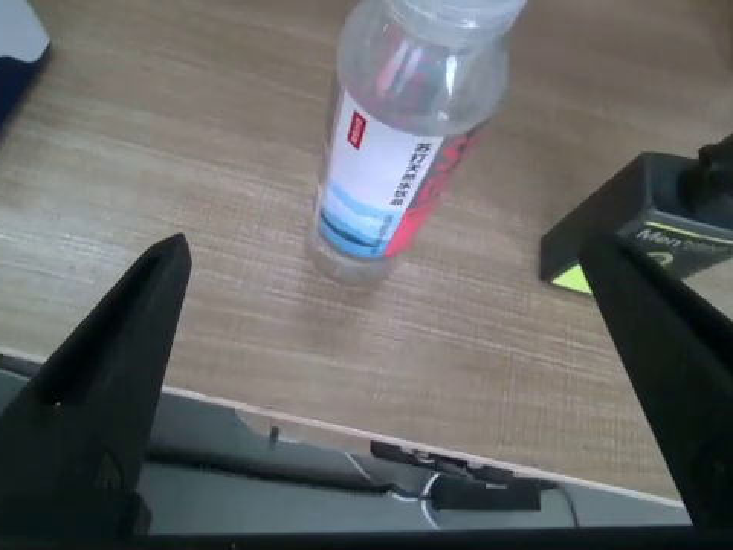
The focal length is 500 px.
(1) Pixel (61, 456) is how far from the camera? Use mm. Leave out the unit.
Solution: 67
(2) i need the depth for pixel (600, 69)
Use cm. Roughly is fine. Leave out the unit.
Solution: 41
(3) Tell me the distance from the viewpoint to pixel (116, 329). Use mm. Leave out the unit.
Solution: 91
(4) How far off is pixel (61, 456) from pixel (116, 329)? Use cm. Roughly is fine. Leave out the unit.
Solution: 3
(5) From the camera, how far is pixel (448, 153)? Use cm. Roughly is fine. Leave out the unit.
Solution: 18
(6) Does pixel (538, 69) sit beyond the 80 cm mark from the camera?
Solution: No.
